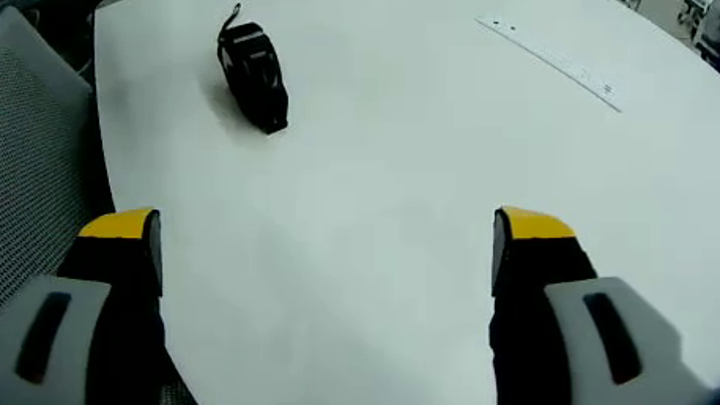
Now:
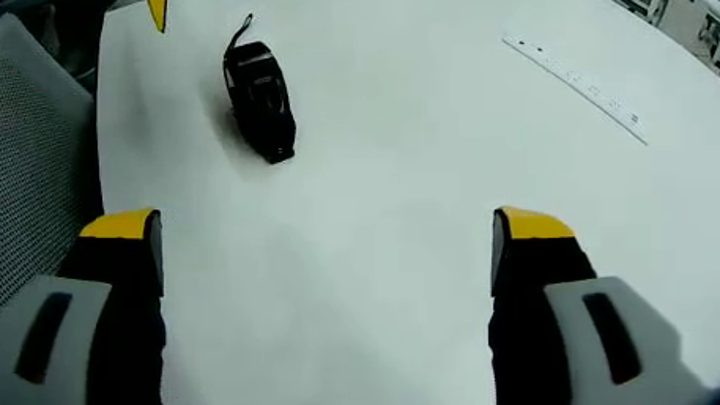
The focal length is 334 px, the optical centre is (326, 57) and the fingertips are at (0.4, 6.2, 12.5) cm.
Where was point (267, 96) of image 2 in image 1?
[262, 70]
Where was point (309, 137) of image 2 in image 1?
[300, 124]
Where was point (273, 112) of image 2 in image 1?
[268, 86]
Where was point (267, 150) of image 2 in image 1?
[263, 121]
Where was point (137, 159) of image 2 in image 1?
[140, 143]
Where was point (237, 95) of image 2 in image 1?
[232, 73]
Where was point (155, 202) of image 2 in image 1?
[154, 200]
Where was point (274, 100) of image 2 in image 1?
[269, 74]
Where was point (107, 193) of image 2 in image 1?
[113, 181]
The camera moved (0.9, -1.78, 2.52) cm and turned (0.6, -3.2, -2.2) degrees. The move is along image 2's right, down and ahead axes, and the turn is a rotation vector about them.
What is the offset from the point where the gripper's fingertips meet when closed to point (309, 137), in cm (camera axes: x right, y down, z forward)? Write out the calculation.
In image 1: (300, 124)
Lens distortion: too large to triangulate
Depth ≈ 32.0 cm
Right of the camera = (x - centre x) * depth / focal length = (309 - 326) * 32.0 / 334 = -1.6 cm
Down from the camera = (y - centre y) * depth / focal length = (137 - 57) * 32.0 / 334 = 7.7 cm
From the fingertips = (right, down, depth) - fingertips = (-1.6, 7.7, 32.0) - (0.4, 6.2, 12.5) = (-2.0, 1.5, 19.5) cm
Would the fingertips close on that exact spot? no
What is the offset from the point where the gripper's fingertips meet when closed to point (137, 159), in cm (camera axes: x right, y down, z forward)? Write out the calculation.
In image 1: (140, 143)
Lens distortion: too large to triangulate
Depth ≈ 28.2 cm
Right of the camera ≈ -18.7 cm
Down from the camera ≈ 10.1 cm
From the fingertips = (right, down, depth) - fingertips = (-18.7, 10.1, 28.2) - (0.4, 6.2, 12.5) = (-19.1, 3.9, 15.7) cm
Would the fingertips close on that exact spot? no
